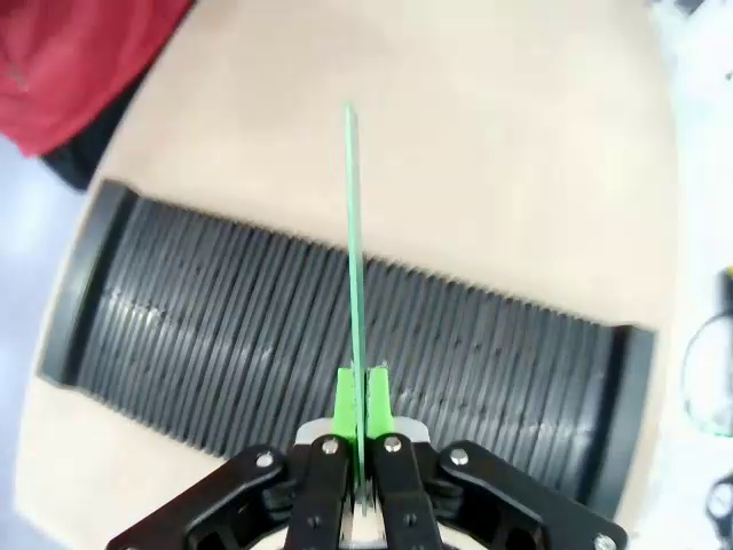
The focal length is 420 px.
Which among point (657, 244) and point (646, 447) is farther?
point (657, 244)

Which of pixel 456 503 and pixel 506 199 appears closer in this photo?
pixel 456 503

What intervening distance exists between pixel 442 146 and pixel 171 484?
364 millimetres

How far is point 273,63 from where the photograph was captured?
37.3 cm

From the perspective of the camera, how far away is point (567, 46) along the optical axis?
38.6 centimetres

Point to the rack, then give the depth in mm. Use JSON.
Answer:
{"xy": [207, 309], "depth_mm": 297}

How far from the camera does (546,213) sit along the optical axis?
0.342 m

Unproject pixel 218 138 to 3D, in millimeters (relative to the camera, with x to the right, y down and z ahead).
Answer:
(-137, -133, 355)

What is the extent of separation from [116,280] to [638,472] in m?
0.481

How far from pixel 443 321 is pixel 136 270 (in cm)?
24.5

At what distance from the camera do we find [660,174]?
35.5 centimetres

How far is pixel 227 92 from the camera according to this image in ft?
1.201

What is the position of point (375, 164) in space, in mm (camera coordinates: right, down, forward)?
(8, -100, 349)

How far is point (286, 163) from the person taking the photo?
0.349 metres

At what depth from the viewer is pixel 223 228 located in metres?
0.313

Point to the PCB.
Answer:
(353, 241)

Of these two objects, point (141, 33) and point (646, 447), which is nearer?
point (646, 447)

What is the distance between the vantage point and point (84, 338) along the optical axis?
283 mm

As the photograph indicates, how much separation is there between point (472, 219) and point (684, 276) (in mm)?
251
